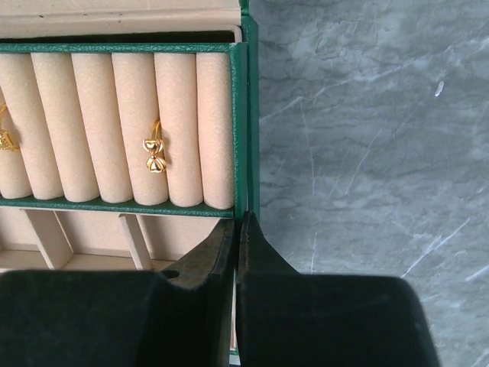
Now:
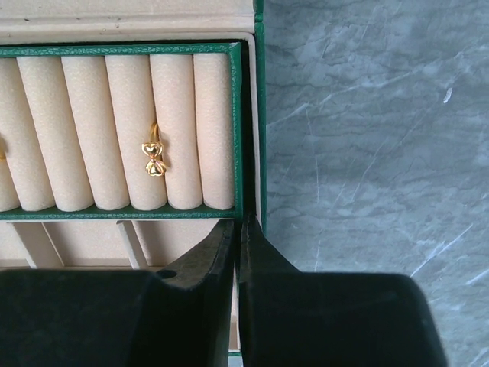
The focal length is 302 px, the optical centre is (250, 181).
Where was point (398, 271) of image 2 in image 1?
[394, 267]
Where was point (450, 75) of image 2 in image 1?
[441, 68]
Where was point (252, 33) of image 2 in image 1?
[239, 25]
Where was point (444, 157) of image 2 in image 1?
[438, 150]
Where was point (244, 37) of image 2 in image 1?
[230, 28]
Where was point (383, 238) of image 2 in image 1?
[379, 231]
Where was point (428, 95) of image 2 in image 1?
[419, 88]
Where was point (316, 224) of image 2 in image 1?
[312, 215]
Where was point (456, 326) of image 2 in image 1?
[457, 324]
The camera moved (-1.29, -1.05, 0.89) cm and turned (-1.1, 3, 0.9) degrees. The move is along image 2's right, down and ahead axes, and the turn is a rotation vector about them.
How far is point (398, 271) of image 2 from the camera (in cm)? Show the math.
Same point in image 1: (394, 267)
Lens distortion: small
Corrected for the turn = (394, 267) rotated by (1.1, -3, -0.9) degrees = (376, 257)
Disparity in x = 376 − 398 = -22 px
Pixels from centre = 376 − 250 = 126 px
Depth = (focal length × move right − pixels from centre × move ahead) ÷ disparity = (302 × (-1.29) − 126 × 0.89) ÷ (-22) = (-389.58 − 112.14) ÷ (-22) = -501.72 ÷ (-22) = 22.8 cm
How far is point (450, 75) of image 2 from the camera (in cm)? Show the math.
Same point in image 1: (441, 68)
Lens distortion: small
Corrected for the turn = (441, 68) rotated by (1.1, -3, -0.9) degrees = (419, 62)
Disparity in x = 419 − 450 = -31 px
Pixels from centre = 419 − 250 = 169 px
Depth = (focal length × move right − pixels from centre × move ahead) ÷ disparity = (302 × (-1.29) − 169 × 0.89) ÷ (-31) = (-389.58 − 150.41) ÷ (-31) = -539.99 ÷ (-31) = 17.4 cm
